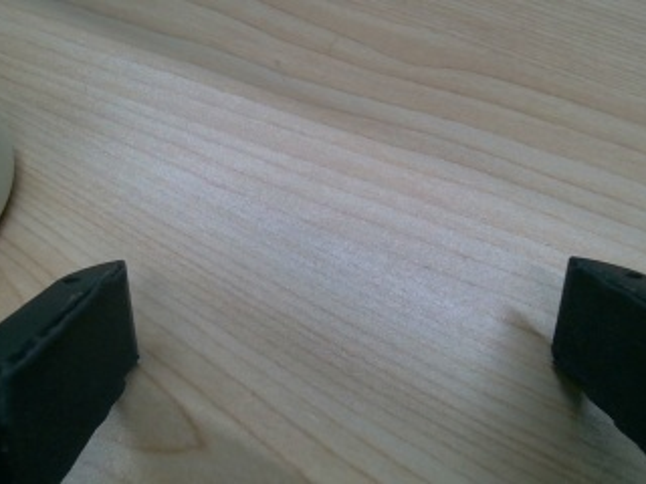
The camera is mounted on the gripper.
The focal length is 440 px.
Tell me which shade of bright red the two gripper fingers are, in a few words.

They're black, not red.

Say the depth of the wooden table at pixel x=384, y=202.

Depth: 11.6 cm.

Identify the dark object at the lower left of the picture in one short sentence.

It is one of the gripper's fingers.

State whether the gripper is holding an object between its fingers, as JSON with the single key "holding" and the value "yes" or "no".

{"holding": "no"}

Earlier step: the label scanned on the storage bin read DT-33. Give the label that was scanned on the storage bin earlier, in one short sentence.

The label scanned on the storage bin was DT-33.

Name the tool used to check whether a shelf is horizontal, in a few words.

A spirit level

